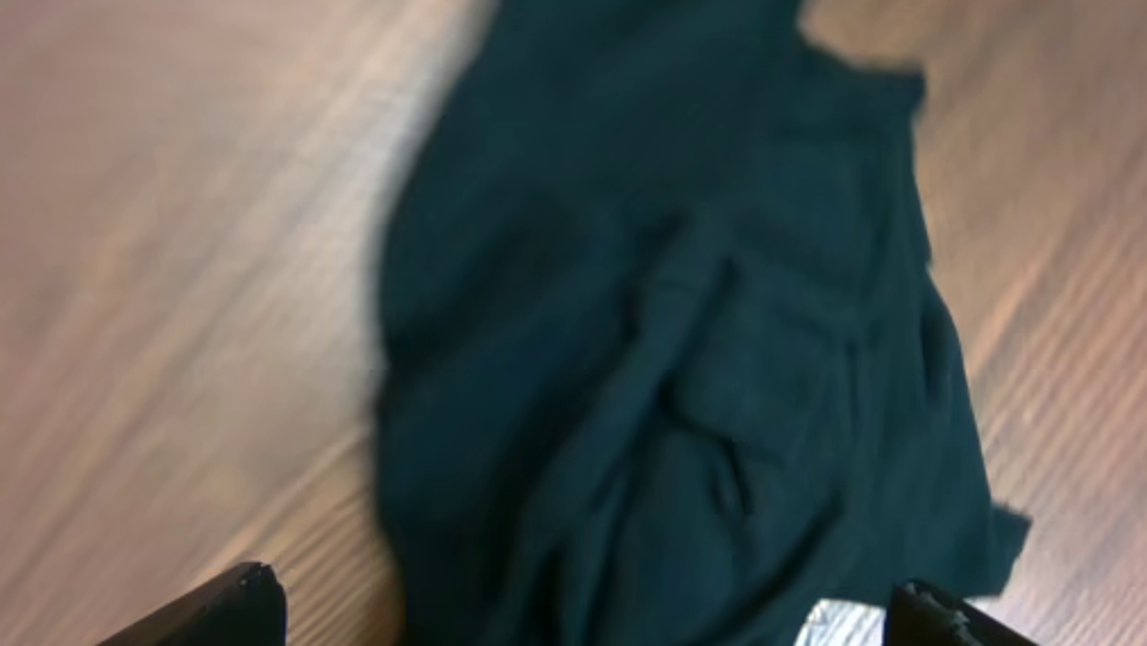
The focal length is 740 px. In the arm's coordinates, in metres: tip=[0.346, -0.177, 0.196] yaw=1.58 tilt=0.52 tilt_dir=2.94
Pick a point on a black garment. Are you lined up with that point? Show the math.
Black garment: at (681, 454)
Where the gripper would land: (530, 463)
Error right in the image ≈ 0.054 m
Error up in the image ≈ 0.003 m
Image right, in the arm's axes = (cos(yaw), sin(yaw)) = (cos(1.58), sin(1.58)) = (-0.009, 1.000)
Image up, in the arm's axes = (-sin(yaw), cos(yaw)) = (-1.000, -0.009)
Move = error right × image right + error up × image up = 0.054 × (-0.009, 1.000) + 0.003 × (-1.000, -0.009) = (-0.003, 0.054) m
Target = tip + move = (0.346, -0.177) + (-0.003, 0.054) = (0.343, -0.123) m
Length of the move = √((-0.003)² + 0.054²) = 0.054 m
Lined up (within 0.02 m)? 0.054 ≥ 0.02, so no
